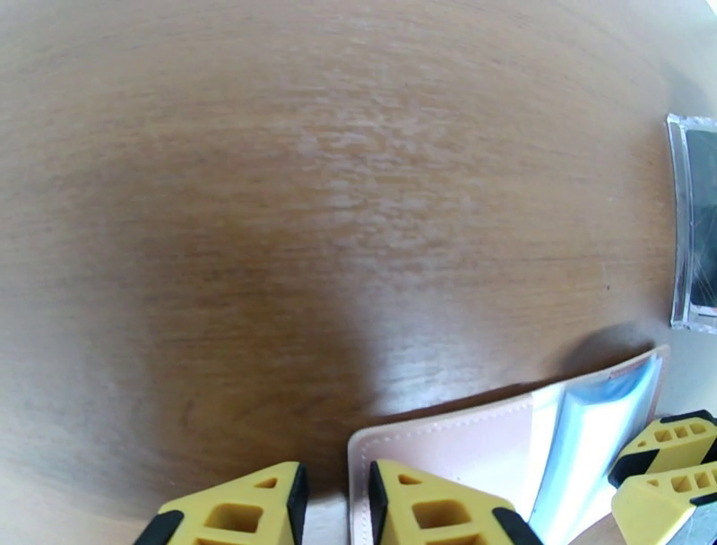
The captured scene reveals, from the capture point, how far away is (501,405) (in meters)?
0.100

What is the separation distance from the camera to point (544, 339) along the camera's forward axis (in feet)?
0.329

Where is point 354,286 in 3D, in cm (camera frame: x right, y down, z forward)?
(0.3, 0.1, 8.4)

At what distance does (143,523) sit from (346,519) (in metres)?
0.061

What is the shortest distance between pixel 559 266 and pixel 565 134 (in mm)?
41

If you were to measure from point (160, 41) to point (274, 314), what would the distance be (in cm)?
7.0

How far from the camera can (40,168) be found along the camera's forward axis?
0.206 feet

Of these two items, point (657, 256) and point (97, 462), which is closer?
point (97, 462)

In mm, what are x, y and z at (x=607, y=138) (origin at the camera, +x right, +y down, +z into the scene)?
(91, -50, 97)

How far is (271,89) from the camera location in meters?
0.073

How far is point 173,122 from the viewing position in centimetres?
7.0

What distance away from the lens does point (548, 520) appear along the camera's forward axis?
0.359ft

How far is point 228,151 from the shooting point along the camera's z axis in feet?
0.241

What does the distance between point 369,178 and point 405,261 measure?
20 millimetres

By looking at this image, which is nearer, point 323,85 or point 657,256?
point 323,85

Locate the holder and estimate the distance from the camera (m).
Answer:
(448,444), 0.097 m

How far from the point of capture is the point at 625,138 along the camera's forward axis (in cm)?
10.0
